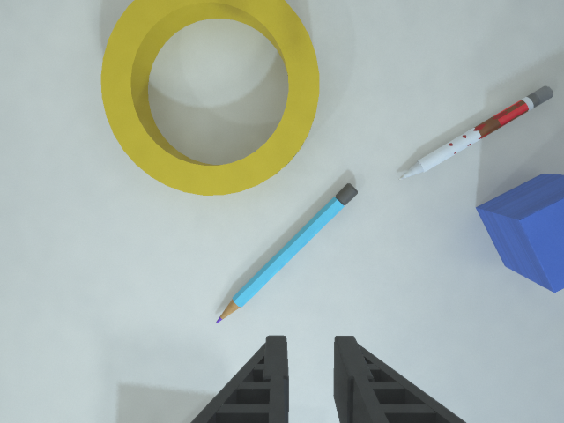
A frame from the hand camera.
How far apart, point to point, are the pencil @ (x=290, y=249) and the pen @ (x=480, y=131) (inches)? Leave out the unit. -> 4.5
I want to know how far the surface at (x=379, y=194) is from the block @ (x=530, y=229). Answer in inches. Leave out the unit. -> 2.9
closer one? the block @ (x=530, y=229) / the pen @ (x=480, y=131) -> block
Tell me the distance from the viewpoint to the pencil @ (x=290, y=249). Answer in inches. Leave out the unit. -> 9.3
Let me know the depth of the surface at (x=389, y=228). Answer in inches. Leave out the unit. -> 9.4
